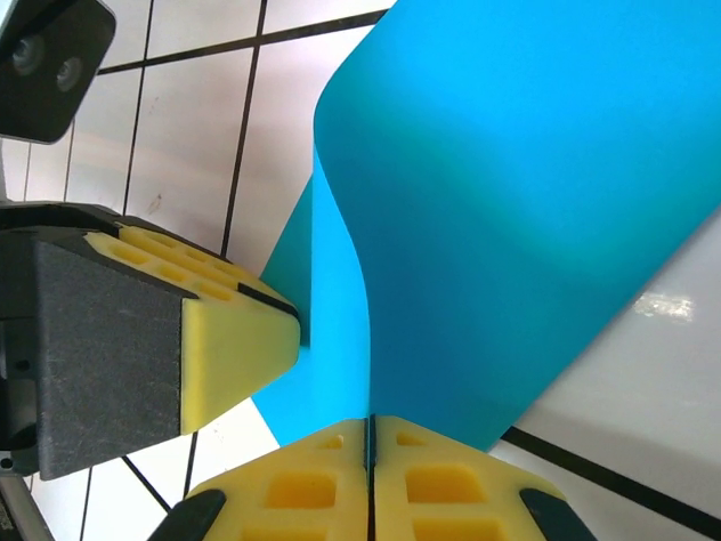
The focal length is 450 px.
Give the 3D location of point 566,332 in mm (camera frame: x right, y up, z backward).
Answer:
(43, -13, -93)

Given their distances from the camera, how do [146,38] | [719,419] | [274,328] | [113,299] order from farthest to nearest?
[146,38] > [274,328] > [113,299] > [719,419]

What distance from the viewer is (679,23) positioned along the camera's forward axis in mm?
84

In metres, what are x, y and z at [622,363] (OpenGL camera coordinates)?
(0.052, -0.018, -0.088)

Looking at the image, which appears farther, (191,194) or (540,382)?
(191,194)

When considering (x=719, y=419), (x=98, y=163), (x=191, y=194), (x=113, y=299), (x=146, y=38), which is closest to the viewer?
(x=719, y=419)

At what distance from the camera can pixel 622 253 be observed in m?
0.087

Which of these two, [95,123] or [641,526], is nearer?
[641,526]

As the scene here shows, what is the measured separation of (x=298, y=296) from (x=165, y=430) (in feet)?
0.187

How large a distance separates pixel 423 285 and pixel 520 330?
24 millimetres

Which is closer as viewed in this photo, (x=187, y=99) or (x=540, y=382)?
(x=540, y=382)

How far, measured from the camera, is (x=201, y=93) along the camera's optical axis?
7.71 inches

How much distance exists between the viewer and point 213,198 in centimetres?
18.6

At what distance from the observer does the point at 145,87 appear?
0.232 metres

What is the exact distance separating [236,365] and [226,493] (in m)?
0.057

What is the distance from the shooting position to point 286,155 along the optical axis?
0.514 ft

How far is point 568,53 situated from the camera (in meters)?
0.095

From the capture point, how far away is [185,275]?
12.3cm

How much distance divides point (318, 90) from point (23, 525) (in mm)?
389

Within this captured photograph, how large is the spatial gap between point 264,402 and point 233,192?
81 millimetres

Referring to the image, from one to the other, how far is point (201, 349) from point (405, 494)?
66 millimetres

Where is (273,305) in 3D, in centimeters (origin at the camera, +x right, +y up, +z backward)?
(-2.8, -1.1, -14.4)

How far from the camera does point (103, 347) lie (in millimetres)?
104
